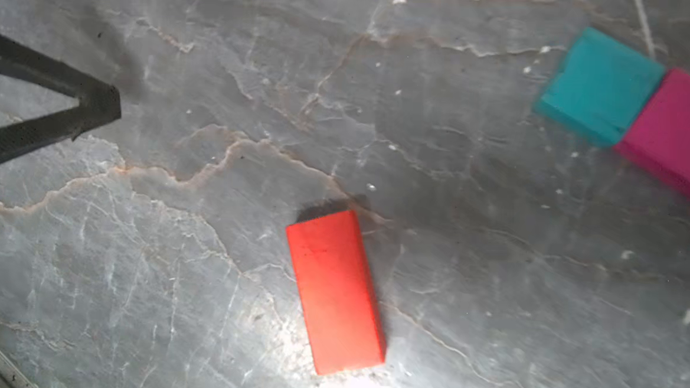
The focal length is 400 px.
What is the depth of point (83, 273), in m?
0.21
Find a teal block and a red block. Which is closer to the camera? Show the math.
Teal block: at (605, 81), depth ~ 14.4 cm
Red block: at (326, 241), depth ~ 16.5 cm
Depths: 14.4 < 16.5
Closer to the camera: teal block
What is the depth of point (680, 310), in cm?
15.1
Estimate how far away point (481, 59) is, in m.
0.17
